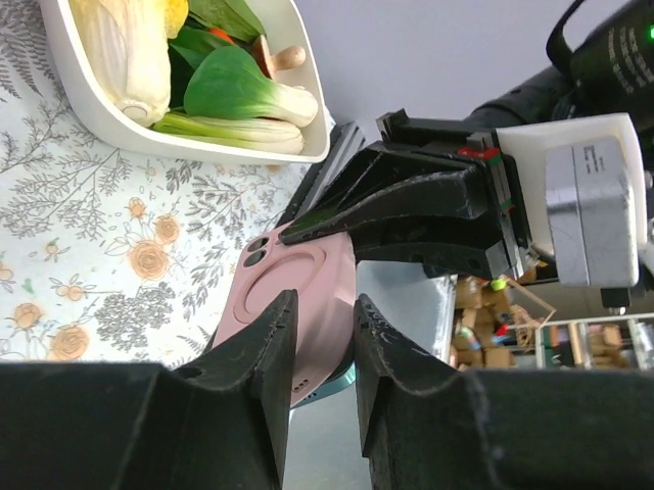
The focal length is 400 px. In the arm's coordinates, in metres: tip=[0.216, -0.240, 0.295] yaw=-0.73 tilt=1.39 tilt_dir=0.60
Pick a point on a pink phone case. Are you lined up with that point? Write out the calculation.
Pink phone case: pixel (319, 267)
Where the gripper would land if it went straight down: (39, 358)
Offset right in the picture ~ 0.027 m
Offset up in the picture ~ 0.027 m
Picture right, in the arm's axes = (cos(yaw), sin(yaw)) = (cos(-0.73), sin(-0.73)) = (0.745, -0.667)
Picture up, in the arm's axes = (-sin(yaw), cos(yaw)) = (0.667, 0.745)
Move = offset right * picture right + offset up * picture up = 0.027 * (0.745, -0.667) + 0.027 * (0.667, 0.745) = (0.038, 0.002) m
Goal = tip + move = (0.216, -0.240) + (0.038, 0.002) = (0.254, -0.238) m
Distance to move = sqrt(0.038**2 + 0.002**2) = 0.038 m
Lined up (within 0.02 m)? 0.038 >= 0.02, so no
